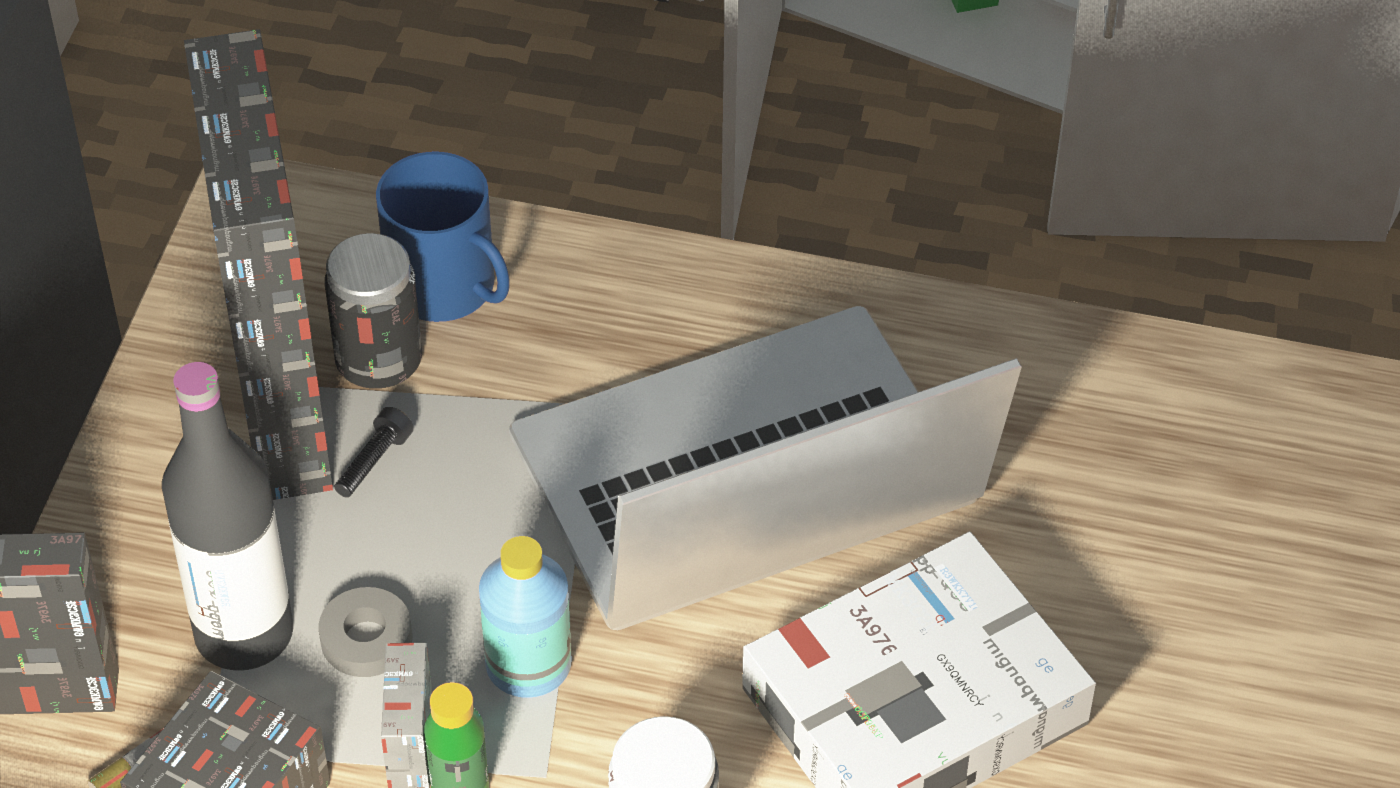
[INFO] estimated 3D distance, the mug near (451, 252) to the bottle near (525, 620): 0.38 m
[INFO] the spot at (468, 694) depth (from camera): 2.18 m
[INFO] depth of the bottle near (525, 620): 2.23 m
[INFO] estimated depth of the spot at (85, 603): 2.19 m
[INFO] distance from camera to the spot at (824, 377): 2.49 m
[INFO] the laptop near (764, 486) to the box near (919, 678) straight line: 0.18 m
[INFO] viewer distance to the laptop near (764, 486): 2.24 m
